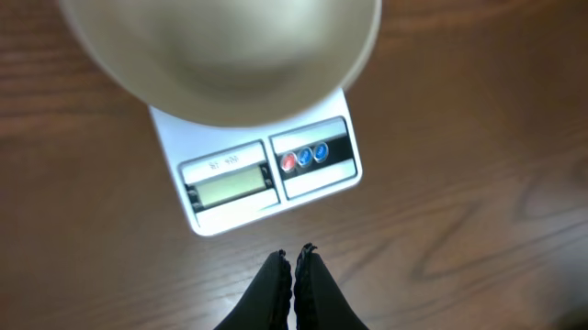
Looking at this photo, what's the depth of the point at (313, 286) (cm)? The camera is 7.0 cm from the point at (313, 286).
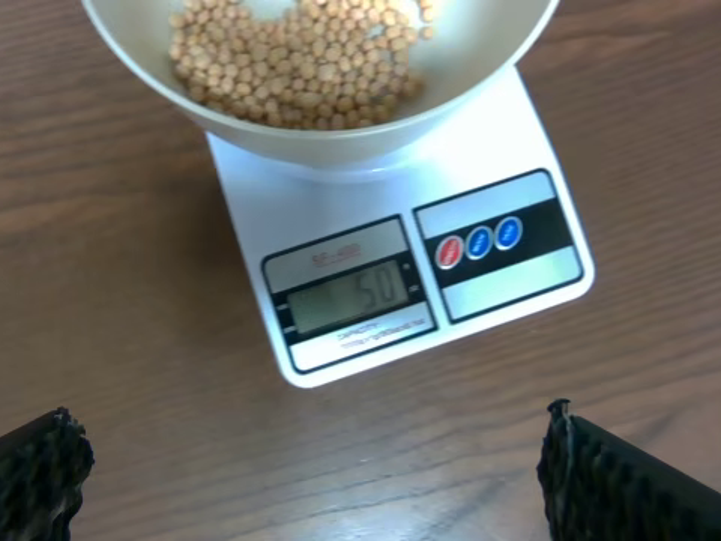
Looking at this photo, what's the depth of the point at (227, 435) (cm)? The camera is 22.1 cm from the point at (227, 435).
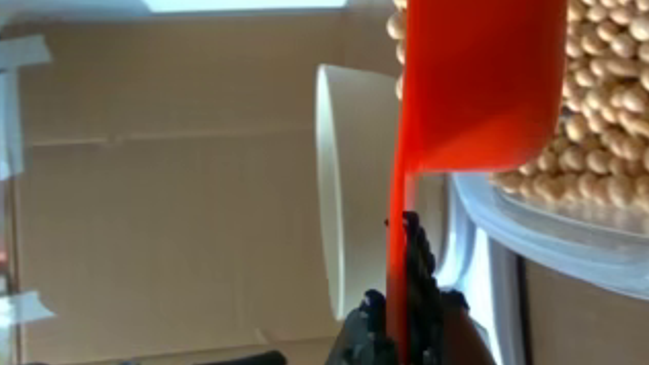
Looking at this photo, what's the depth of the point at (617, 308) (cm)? The camera is 27.2 cm from the point at (617, 308).
